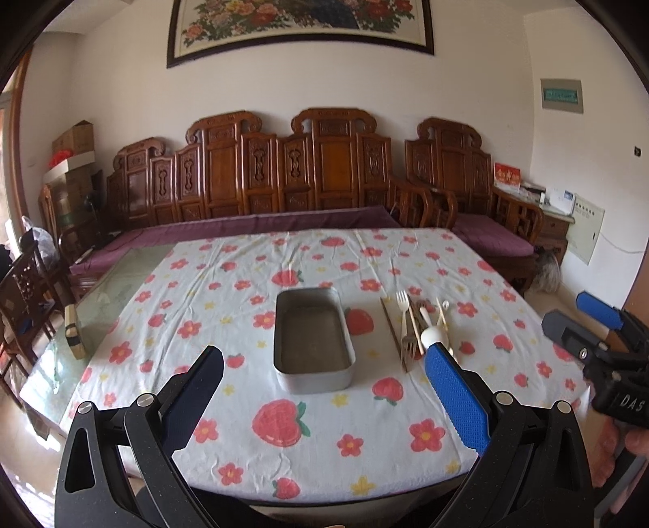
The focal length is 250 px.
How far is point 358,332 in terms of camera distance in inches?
18.50

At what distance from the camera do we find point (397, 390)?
35.4cm

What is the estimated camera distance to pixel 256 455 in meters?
0.264

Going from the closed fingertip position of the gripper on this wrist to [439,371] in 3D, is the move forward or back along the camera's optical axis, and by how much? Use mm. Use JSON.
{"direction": "back", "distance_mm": 34}

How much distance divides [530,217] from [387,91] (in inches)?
46.98

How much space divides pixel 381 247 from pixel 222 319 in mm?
520

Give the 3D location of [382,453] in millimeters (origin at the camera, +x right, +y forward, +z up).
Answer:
(78, 266, -236)

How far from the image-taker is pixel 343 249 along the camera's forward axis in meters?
0.768

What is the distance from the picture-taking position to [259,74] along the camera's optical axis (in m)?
1.139

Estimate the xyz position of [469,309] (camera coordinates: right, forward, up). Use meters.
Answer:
(0.338, 0.510, -0.077)

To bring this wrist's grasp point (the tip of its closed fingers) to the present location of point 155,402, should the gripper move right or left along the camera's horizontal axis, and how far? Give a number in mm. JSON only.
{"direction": "left", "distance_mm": 57}

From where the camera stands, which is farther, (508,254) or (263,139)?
(263,139)

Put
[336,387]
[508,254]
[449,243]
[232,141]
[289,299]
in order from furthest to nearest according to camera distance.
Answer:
[232,141], [508,254], [449,243], [289,299], [336,387]

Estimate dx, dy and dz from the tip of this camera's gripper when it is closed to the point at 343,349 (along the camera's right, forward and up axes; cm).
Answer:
(3.5, 29.9, -9.5)

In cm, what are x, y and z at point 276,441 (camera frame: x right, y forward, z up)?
(-6.5, 28.5, -22.6)

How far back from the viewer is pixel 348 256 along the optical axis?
2.384 feet

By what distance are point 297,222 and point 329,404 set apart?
1.078 meters

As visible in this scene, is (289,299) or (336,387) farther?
(289,299)

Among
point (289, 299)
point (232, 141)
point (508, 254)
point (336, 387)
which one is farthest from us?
point (232, 141)

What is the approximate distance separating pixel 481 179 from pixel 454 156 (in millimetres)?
276

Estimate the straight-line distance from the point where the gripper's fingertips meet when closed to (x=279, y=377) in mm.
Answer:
242

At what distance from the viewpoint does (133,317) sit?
489 mm

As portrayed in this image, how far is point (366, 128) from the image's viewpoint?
132.2 centimetres

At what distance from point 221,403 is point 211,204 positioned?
1.398 meters

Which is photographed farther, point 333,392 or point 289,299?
point 289,299

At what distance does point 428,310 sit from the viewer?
1.699ft

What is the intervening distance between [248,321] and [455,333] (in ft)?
1.411
